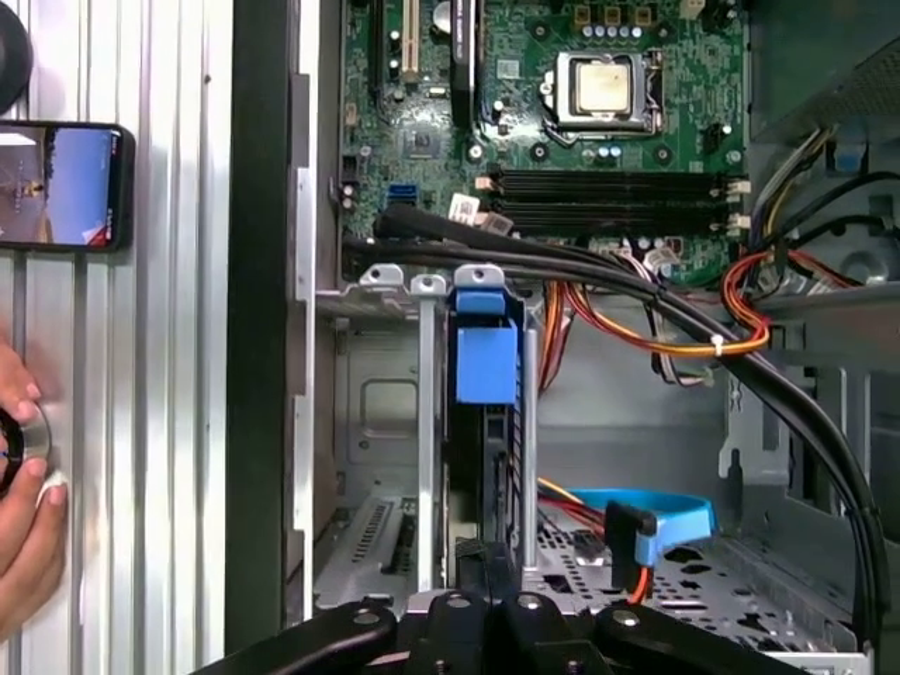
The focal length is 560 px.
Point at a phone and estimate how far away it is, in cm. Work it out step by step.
Location: (63, 186)
Opposite edges: (67, 123), (67, 251)
Size in the image = 251 − 123 = 128 px
Physical size ≈ 8.0 cm
Distance = focal length × physical size ÷ size in the image = 560 × 8.0 ÷ 128 = 35.0 cm
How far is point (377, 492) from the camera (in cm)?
35.0
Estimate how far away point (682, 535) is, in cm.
16.2
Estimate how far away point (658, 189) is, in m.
0.334
